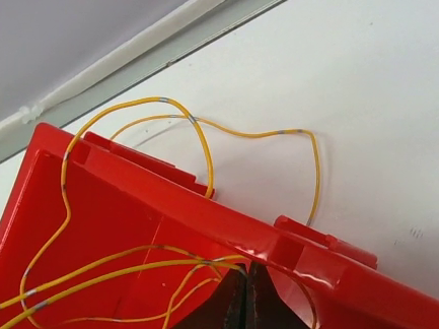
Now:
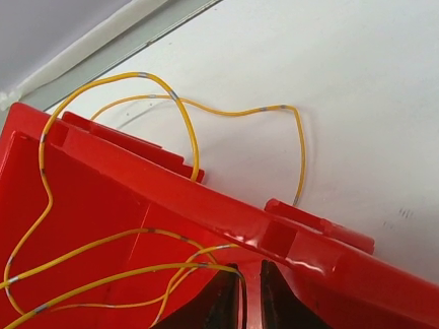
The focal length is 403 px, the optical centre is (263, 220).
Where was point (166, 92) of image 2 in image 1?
[184, 115]
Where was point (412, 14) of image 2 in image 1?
[424, 44]
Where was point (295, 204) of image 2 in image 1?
[309, 223]
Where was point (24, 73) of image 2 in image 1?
[47, 89]
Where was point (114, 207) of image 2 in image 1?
[132, 220]
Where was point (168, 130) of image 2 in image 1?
[185, 148]
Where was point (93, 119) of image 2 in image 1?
[114, 138]
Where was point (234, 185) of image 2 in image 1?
[249, 202]
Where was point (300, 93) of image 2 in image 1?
[315, 116]
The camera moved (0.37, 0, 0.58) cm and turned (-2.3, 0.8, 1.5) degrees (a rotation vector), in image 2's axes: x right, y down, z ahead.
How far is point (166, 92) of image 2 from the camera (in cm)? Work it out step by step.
Same point in image 1: (184, 115)
Lens distortion: small
Corrected for the turn = (184, 115) rotated by (2.3, -0.8, -1.5) degrees = (174, 99)
Parallax in x = 174 - 166 = 8 px, too small to triangulate
Depth ~ 22.4 cm
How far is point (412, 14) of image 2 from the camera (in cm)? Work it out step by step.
Same point in image 1: (424, 44)
Lens distortion: small
Corrected for the turn = (424, 44) rotated by (2.3, -0.8, -1.5) degrees = (416, 21)
Parallax in y = 21 - 14 = 7 px, too small to triangulate
Depth ~ 16.4 cm
